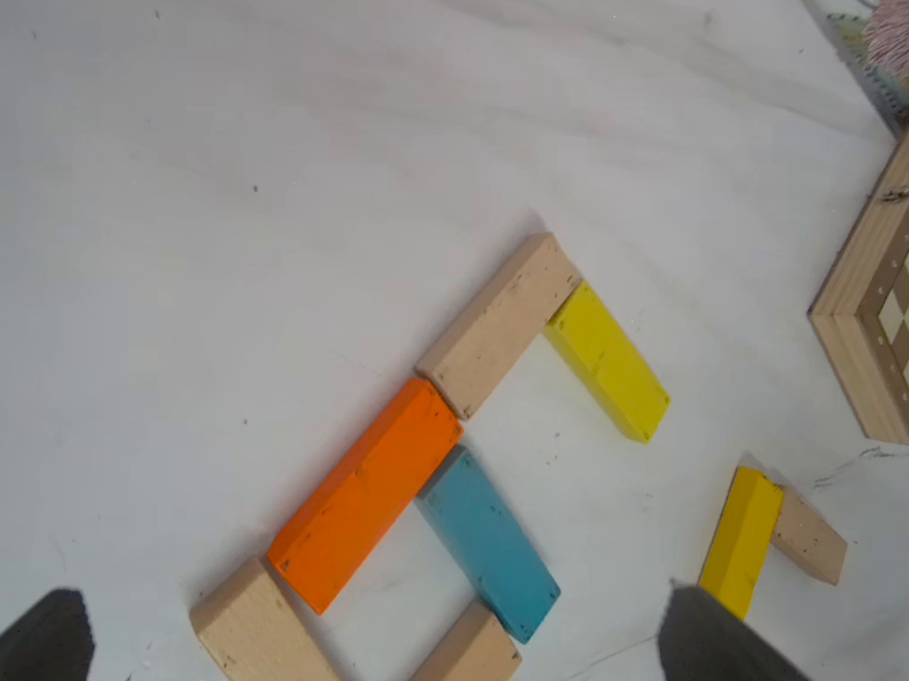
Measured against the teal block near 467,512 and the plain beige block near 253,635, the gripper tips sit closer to the plain beige block.
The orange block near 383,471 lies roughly 142 mm from the fingertips.
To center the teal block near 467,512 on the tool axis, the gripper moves 38 mm to the right and 107 mm down.
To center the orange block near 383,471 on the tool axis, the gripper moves 2 mm to the right and 80 mm down.
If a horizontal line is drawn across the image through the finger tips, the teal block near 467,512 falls above it.
